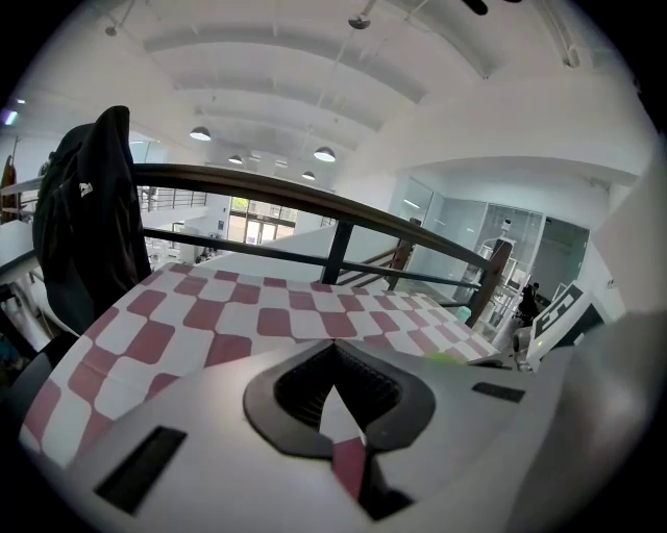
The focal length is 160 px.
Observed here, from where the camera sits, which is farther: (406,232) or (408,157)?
(408,157)

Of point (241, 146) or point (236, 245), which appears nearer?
point (236, 245)

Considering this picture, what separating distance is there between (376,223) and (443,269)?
13.521 feet

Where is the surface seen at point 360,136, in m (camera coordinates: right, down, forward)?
(0.856, -3.839, 3.901)

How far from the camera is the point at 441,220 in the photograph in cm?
367.2

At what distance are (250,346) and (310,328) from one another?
0.119 m

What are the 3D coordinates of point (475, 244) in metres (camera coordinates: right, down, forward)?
(3.326, -0.480, 2.864)

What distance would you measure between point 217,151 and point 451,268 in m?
9.283

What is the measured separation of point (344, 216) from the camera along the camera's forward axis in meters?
0.514

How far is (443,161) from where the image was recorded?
68.25 inches

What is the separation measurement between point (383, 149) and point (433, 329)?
13.823 ft

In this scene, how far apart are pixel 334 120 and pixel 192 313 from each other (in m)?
4.963

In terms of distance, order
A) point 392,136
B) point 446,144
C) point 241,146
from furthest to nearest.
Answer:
point 241,146
point 392,136
point 446,144

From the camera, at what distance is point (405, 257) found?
242.2cm

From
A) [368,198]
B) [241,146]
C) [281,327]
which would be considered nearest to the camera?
[281,327]

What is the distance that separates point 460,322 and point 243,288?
2.394ft

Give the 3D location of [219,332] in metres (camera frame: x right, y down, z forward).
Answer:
(-0.185, 0.112, 0.216)

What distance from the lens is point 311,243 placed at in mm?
2031

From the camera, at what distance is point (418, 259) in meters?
4.102

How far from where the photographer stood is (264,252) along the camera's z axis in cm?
51.2

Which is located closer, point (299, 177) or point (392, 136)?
point (392, 136)

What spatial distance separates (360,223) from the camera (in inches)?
21.26

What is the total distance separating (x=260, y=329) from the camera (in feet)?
0.843
